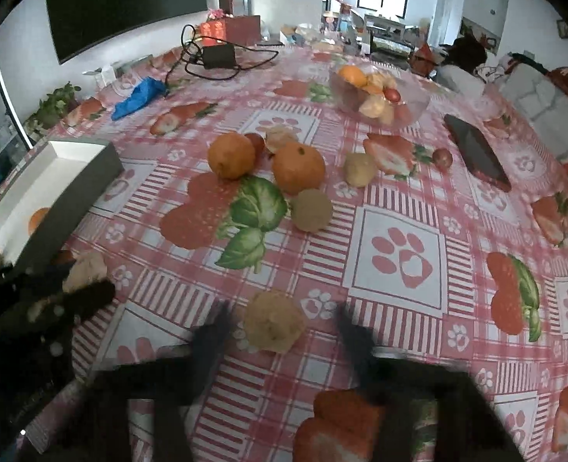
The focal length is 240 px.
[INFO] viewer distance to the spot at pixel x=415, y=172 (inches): 7.8
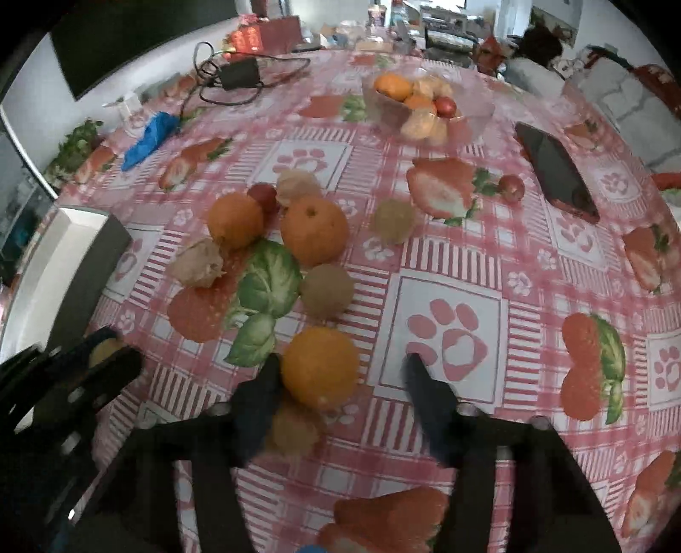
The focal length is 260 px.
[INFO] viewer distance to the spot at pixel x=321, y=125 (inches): 9.0
